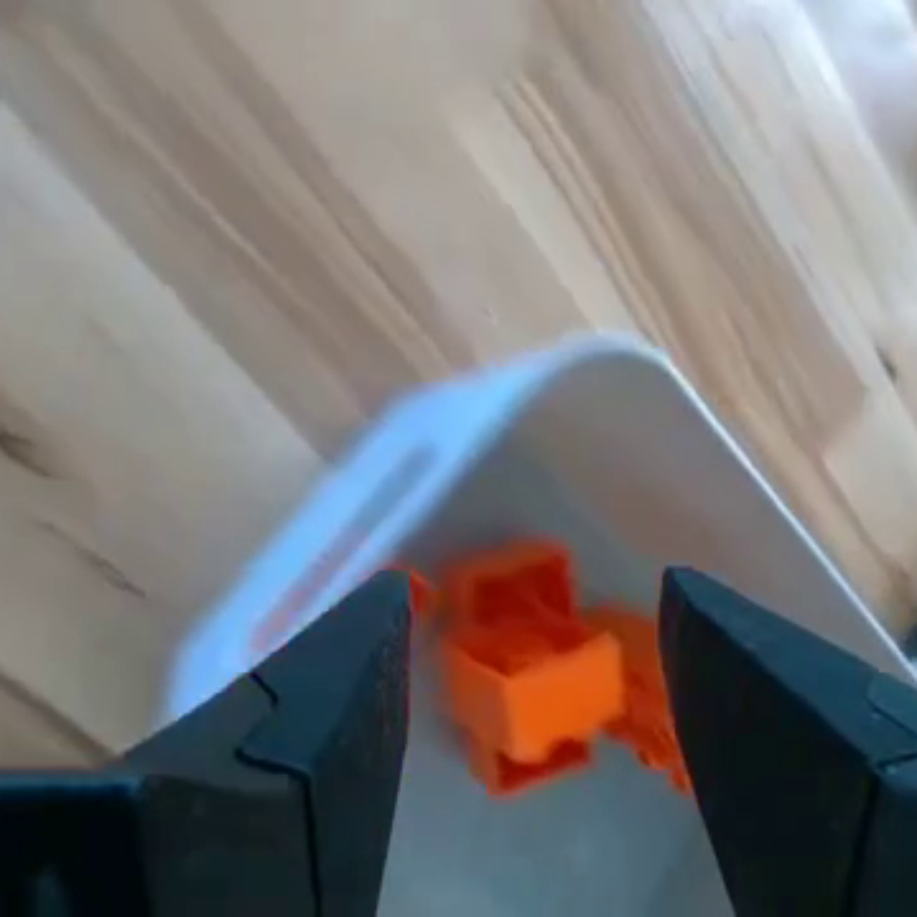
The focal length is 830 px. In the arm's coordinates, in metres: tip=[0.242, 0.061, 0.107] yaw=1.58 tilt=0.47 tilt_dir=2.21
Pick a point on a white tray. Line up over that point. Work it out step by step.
White tray: at (477, 436)
Spot straight below the gripper: (348, 502)
Gap right in the image ≈ 0.009 m
Gap up in the image ≈ 0.019 m
Image right, in the arm's axes = (cos(yaw), sin(yaw)) = (cos(1.58), sin(1.58)) = (-0.009, 1.000)
Image up, in the arm's axes = (-sin(yaw), cos(yaw)) = (-1.000, -0.009)
Move = gap right · image right + gap up · image up = 0.009 · (-0.009, 1.000) + 0.019 · (-1.000, -0.009) = (-0.019, 0.009) m
Target = tip + move = (0.242, 0.061) + (-0.019, 0.009) = (0.223, 0.070) m
Length of the move = √((-0.019)² + 0.009²) = 0.021 m
Lined up already (within 0.02 m)? 0.021 ≥ 0.02, so no
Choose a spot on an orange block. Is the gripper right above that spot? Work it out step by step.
Orange block: at (526, 676)
Spot straight below the gripper: (348, 502)
Gap right in the image ≈ 0.033 m
Gap up in the image ≈ -0.038 m
Image right, in the arm's axes = (cos(yaw), sin(yaw)) = (cos(1.58), sin(1.58)) = (-0.009, 1.000)
Image up, in the arm's axes = (-sin(yaw), cos(yaw)) = (-1.000, -0.009)
Move = gap right · image right + gap up · image up = 0.033 · (-0.009, 1.000) + (-0.038) · (-1.000, -0.009) = (0.038, 0.033) m
Target = tip + move = (0.242, 0.061) + (0.038, 0.033) = (0.280, 0.094) m
Length of the move = √(0.038² + 0.033²) = 0.050 m
Lined up (within 0.02 m)? 0.050 ≥ 0.02, so no
